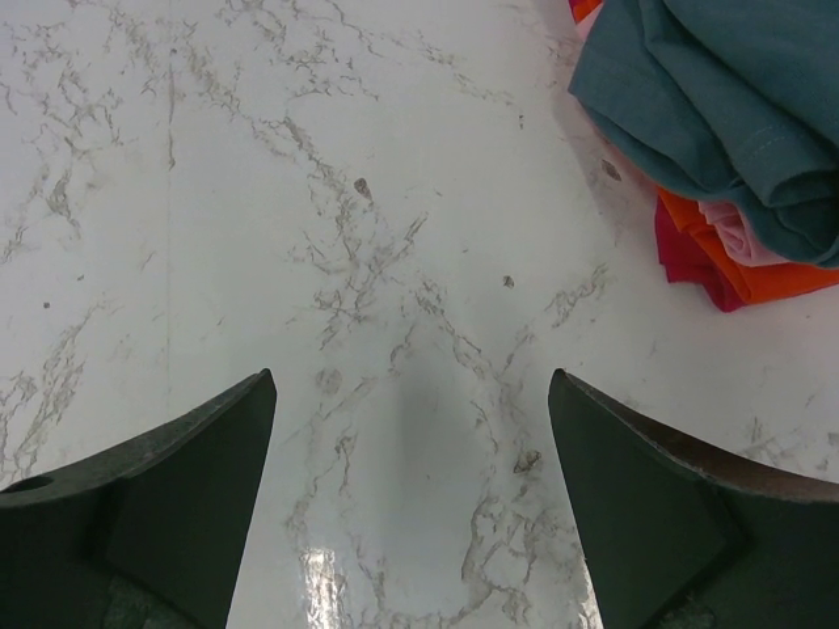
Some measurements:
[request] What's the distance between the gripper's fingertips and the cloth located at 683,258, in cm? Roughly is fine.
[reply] roughly 15 centimetres
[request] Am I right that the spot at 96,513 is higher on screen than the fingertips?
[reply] no
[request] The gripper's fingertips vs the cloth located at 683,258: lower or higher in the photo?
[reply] lower
